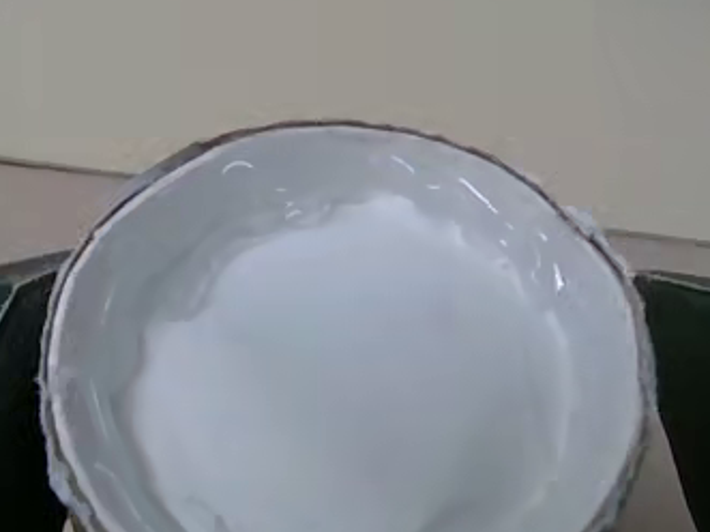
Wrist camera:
depth to the spot at <318, 217>: 8.4cm.
the spot at <359, 434> camera range: 7.3cm.
the spot at <129, 303> depth value: 7.5cm.
depth of the spot at <232, 256>: 8.1cm.
depth to the spot at <312, 404>: 7.4cm.
the spot at <485, 355> camera depth: 7.7cm.
